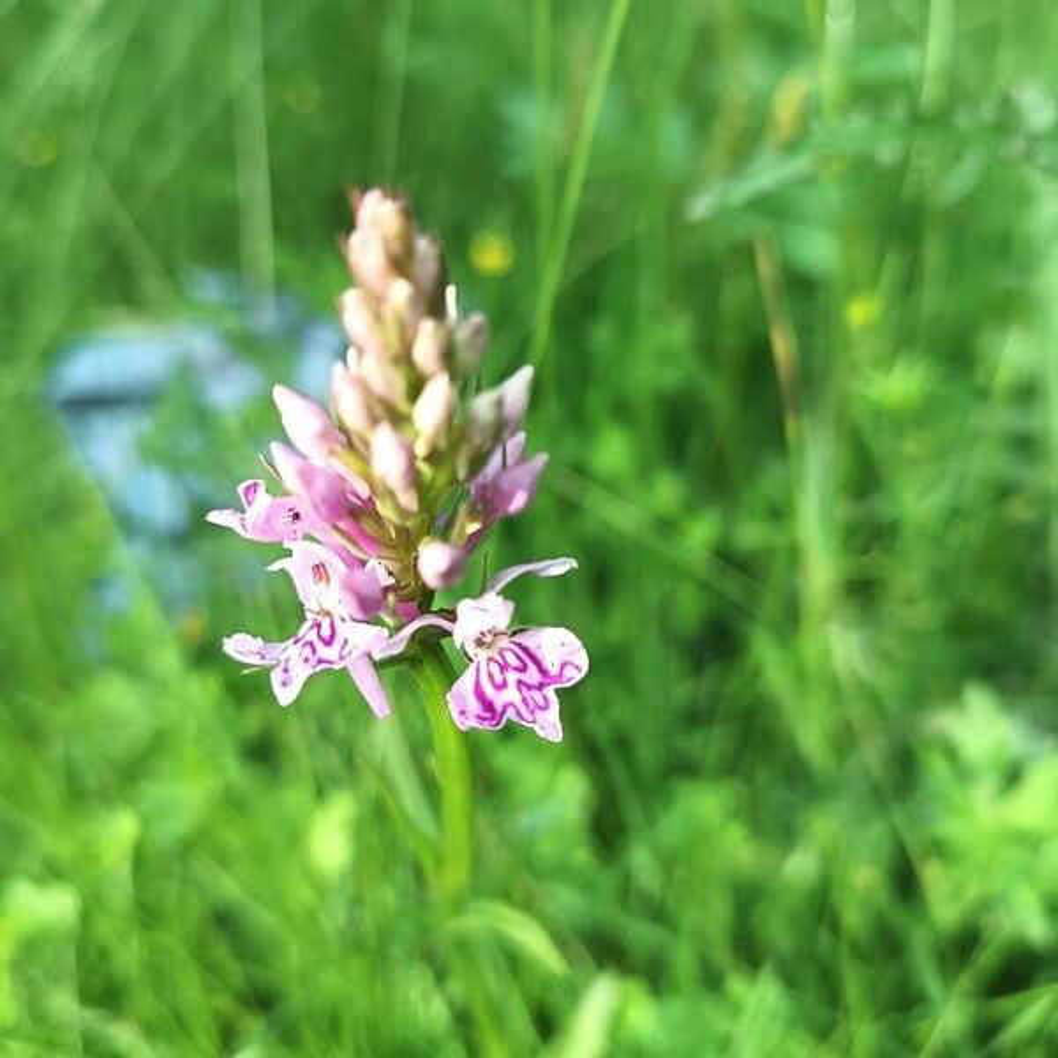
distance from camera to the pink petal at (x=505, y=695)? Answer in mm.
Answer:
214 mm
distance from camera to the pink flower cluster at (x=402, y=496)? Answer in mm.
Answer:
213 mm
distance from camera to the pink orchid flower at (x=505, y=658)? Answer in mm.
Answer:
218 mm
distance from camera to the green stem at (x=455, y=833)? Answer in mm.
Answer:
238 mm
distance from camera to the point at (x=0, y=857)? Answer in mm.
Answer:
327 mm
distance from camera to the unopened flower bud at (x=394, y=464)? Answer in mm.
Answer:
210 mm
